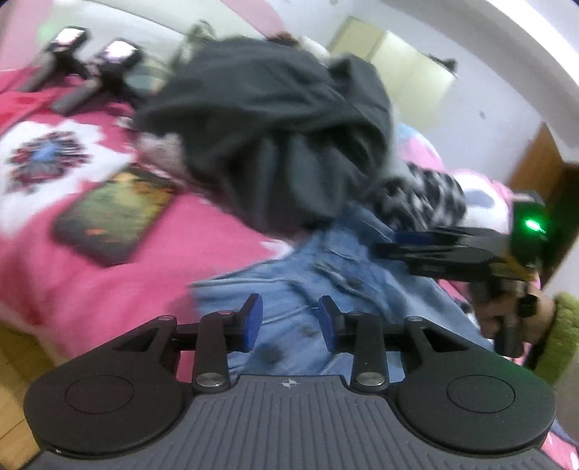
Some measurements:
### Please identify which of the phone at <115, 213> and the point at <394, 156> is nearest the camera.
phone at <115, 213>

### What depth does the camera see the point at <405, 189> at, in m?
0.376

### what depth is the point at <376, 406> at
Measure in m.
0.051

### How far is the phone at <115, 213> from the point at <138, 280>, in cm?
6.4

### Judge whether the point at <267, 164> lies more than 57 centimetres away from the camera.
No.

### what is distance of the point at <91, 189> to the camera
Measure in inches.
6.7

